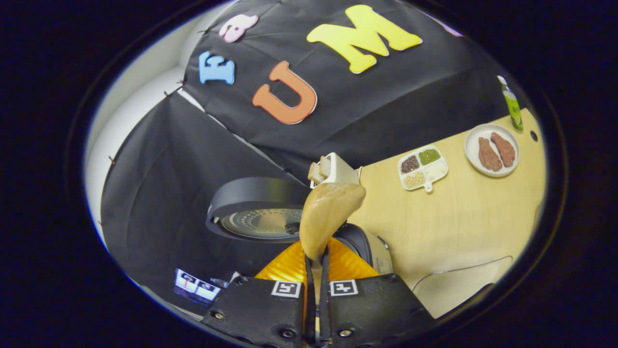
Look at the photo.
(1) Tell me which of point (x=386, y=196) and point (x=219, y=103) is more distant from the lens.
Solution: point (x=219, y=103)
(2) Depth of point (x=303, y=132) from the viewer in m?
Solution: around 0.715 meters
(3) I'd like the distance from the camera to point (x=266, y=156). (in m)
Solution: around 0.904 meters
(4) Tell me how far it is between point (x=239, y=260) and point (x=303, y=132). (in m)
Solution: around 1.134 meters
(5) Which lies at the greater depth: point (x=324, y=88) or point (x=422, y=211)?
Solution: point (x=324, y=88)
